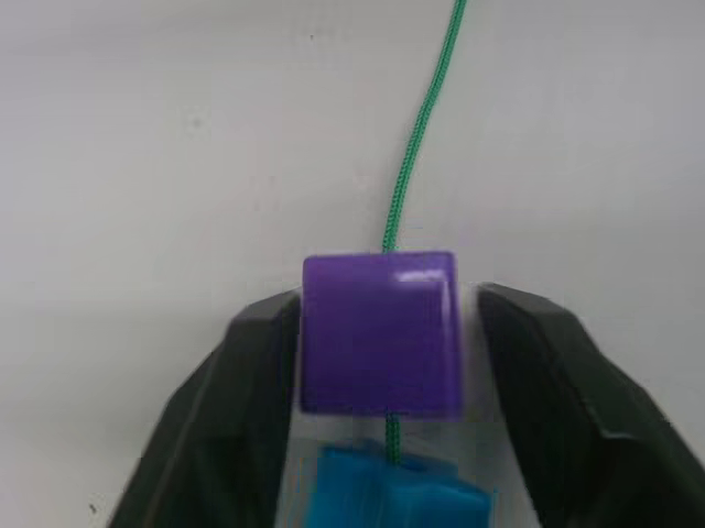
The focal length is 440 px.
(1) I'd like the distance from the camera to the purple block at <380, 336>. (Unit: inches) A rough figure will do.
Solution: Its depth is about 3 inches.
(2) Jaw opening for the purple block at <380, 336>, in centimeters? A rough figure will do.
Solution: It's about 3 centimeters across.
